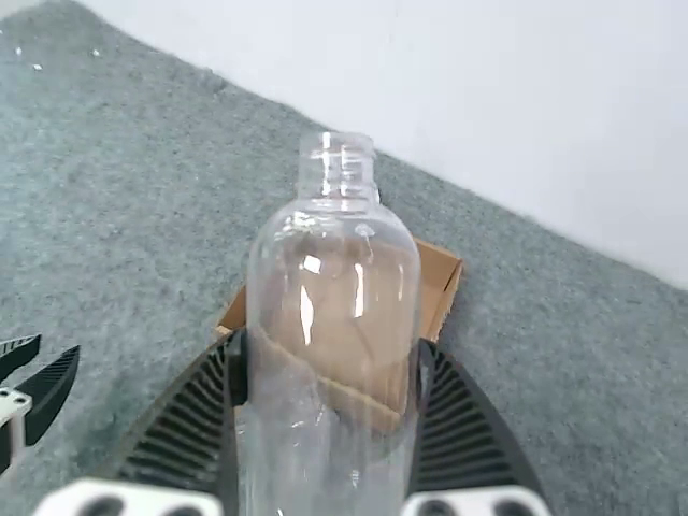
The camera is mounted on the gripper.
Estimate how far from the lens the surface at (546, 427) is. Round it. I'd estimate 17 in.
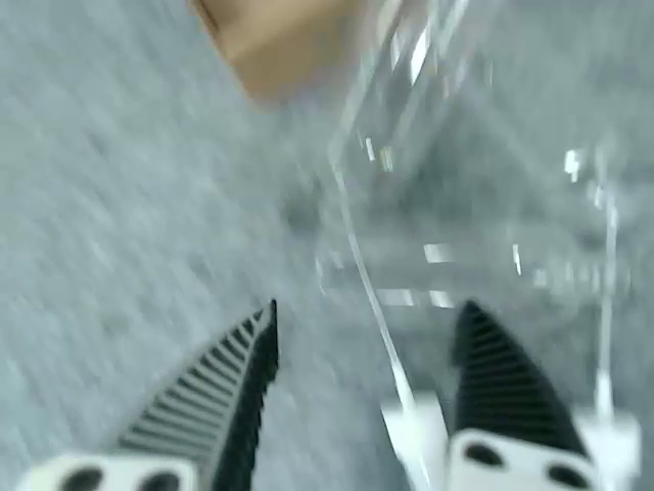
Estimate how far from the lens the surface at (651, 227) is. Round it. I'd estimate 7 in.
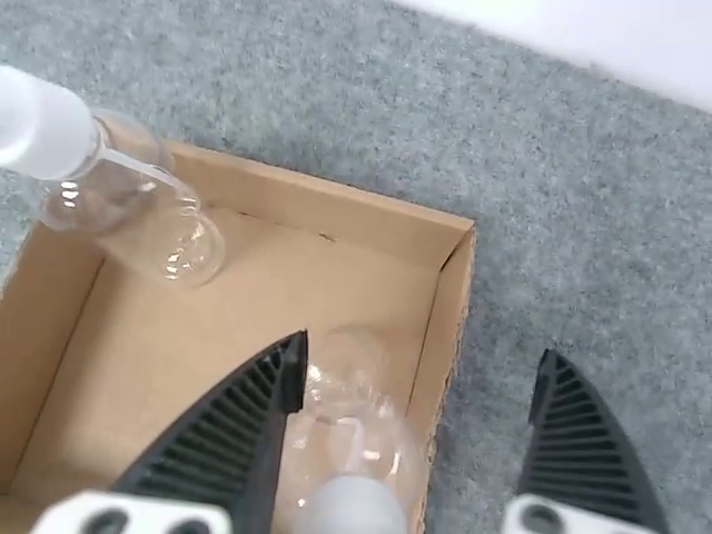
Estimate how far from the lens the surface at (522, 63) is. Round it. I'd estimate 13 in.
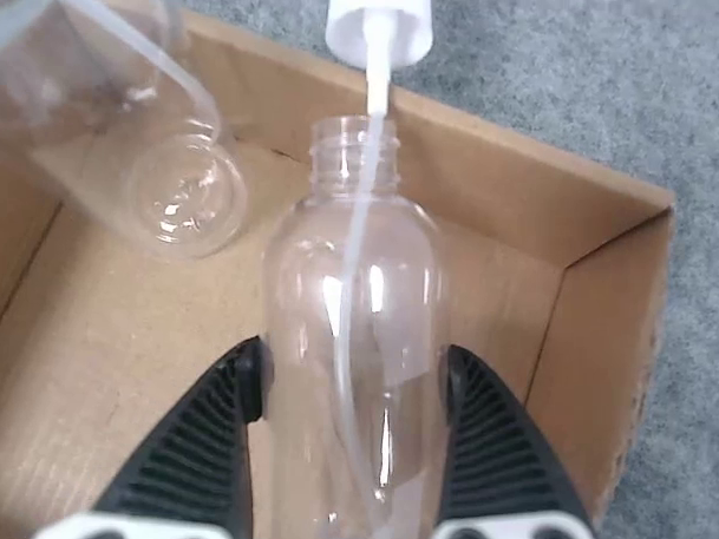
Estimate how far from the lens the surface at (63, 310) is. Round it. I'd estimate 8 in.
